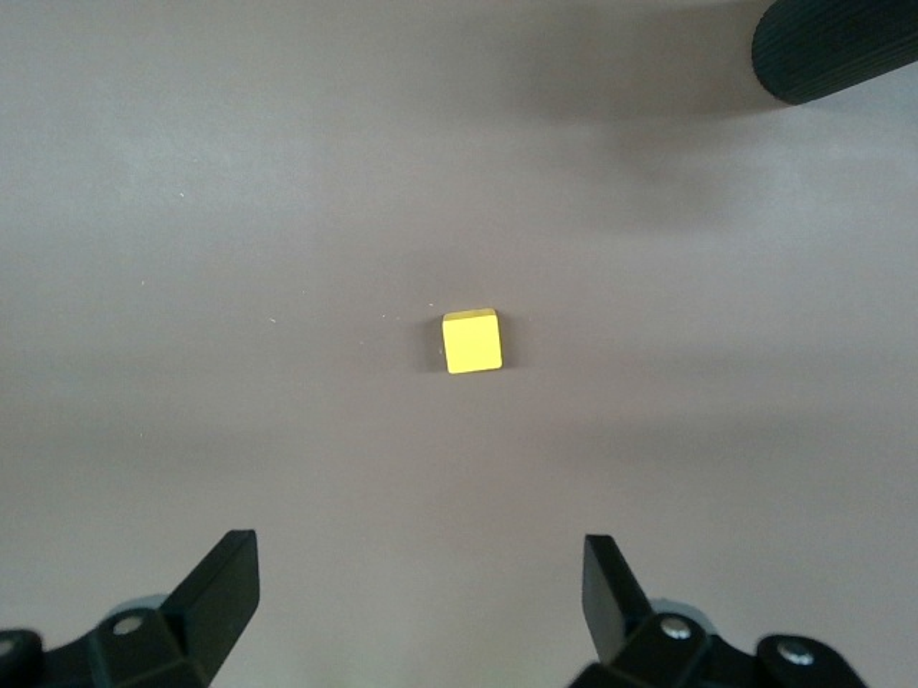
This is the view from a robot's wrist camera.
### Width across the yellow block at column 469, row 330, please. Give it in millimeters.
46

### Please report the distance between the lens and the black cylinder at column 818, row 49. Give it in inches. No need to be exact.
15

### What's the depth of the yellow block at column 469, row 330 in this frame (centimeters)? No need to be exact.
48

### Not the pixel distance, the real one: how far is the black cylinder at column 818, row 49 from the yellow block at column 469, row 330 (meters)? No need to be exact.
0.33

